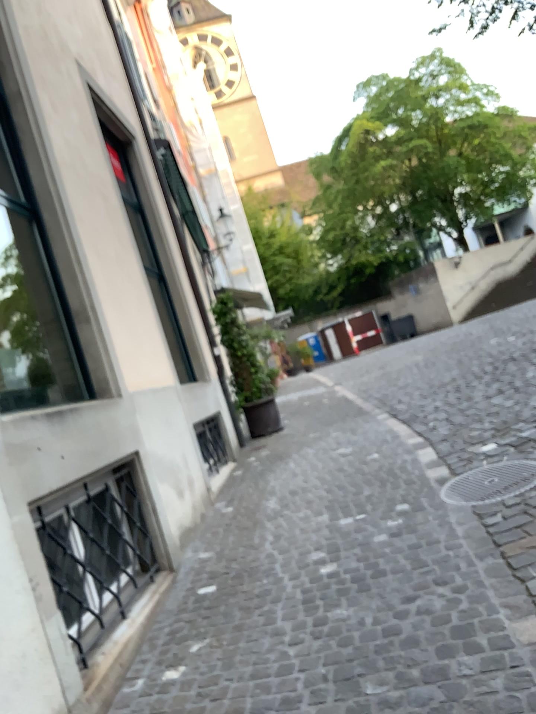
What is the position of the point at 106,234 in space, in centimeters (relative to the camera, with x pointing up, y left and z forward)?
(98, 132, 491)

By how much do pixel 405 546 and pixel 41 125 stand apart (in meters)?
3.69

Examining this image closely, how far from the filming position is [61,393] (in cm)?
425

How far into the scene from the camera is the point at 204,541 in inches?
176

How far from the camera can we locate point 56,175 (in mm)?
4188

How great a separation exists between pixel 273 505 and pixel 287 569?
1.28 meters

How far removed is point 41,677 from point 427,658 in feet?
4.85

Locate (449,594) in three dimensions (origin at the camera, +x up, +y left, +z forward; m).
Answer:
(-1.08, -0.82, 2.74)

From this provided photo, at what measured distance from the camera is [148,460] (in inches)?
168

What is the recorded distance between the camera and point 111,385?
4.11 m

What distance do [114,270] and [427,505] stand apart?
294 centimetres

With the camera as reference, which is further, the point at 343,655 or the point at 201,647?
the point at 201,647

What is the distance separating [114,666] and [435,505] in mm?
2140

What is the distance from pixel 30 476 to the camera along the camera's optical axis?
8.71 feet

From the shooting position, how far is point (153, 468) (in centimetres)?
443

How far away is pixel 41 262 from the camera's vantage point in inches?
167

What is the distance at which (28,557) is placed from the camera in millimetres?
2422

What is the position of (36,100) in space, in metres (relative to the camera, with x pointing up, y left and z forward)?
(1.82, 1.66, 4.31)

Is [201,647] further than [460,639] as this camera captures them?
Yes

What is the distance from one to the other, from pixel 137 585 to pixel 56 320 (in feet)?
6.24
